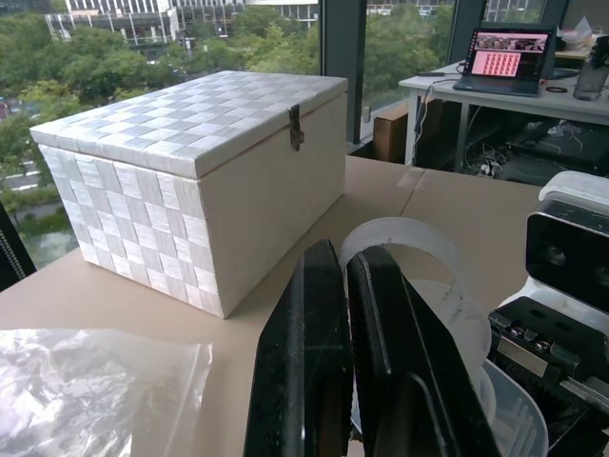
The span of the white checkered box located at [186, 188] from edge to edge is 35.0cm.
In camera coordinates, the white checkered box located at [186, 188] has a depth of 30.3cm.
